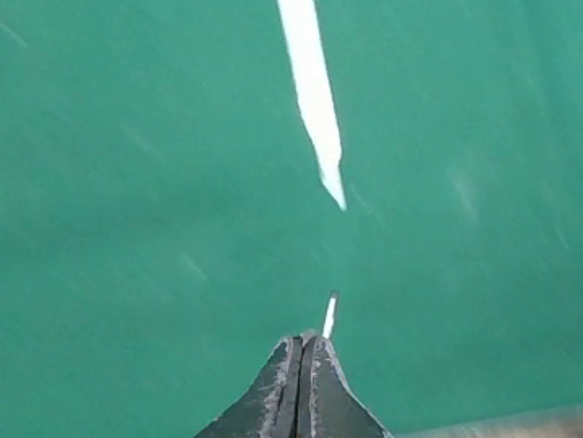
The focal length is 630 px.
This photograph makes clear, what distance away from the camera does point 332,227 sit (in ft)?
1.036

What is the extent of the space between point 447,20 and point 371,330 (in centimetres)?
15.9

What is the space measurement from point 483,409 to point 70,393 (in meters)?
0.211

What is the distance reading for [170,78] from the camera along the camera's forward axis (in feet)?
1.018

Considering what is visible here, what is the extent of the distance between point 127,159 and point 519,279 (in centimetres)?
20.5

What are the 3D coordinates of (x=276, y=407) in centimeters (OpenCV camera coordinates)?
(-0.2, 2.9, 9.8)

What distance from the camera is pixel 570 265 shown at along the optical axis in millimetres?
317

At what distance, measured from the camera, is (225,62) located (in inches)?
12.19

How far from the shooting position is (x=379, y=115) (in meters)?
0.312

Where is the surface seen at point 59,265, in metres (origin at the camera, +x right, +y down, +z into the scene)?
(-0.113, 0.023, 0.317)

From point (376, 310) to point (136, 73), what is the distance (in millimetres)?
165

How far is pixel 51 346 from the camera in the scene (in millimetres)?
319

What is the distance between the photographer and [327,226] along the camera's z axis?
31.6 cm

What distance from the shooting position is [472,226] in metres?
0.315

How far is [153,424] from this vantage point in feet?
1.056

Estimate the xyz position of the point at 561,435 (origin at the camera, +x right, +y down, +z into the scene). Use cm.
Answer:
(14.4, 11.6, 32.3)

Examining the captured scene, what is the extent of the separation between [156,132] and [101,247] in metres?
0.062

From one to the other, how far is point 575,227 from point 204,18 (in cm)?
21.3
